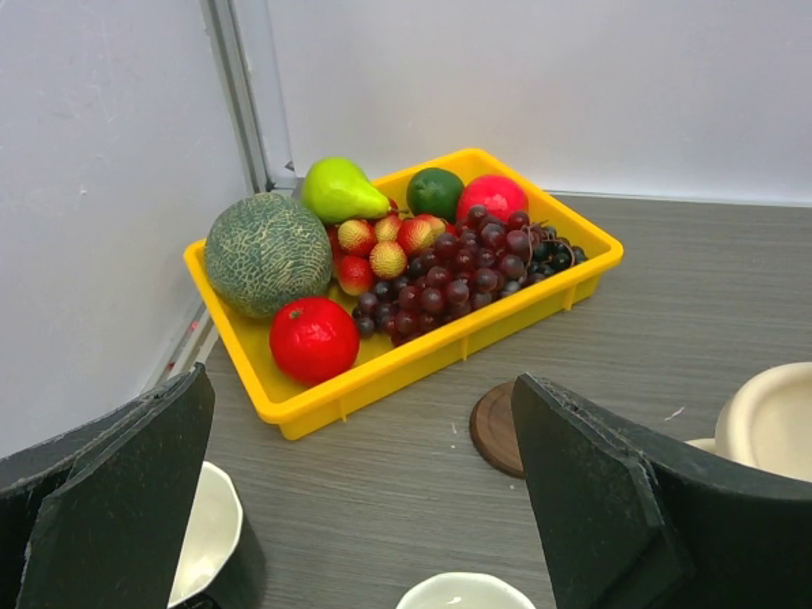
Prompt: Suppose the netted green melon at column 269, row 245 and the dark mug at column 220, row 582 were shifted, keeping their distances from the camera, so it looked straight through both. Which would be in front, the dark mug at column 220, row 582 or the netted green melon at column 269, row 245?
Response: the dark mug

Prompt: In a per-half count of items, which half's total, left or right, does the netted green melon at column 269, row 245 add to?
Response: left

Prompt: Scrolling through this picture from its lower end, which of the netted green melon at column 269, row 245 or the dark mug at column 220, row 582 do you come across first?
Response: the dark mug

